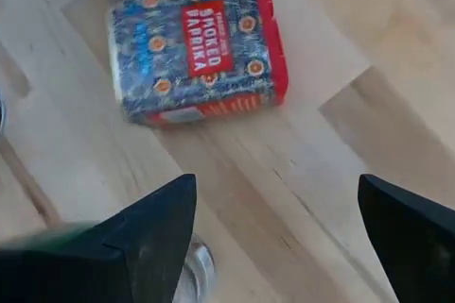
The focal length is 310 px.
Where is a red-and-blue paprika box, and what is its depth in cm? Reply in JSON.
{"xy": [197, 52], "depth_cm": 14.6}
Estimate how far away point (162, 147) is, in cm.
18.9
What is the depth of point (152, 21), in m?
0.15
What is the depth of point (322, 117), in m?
0.19
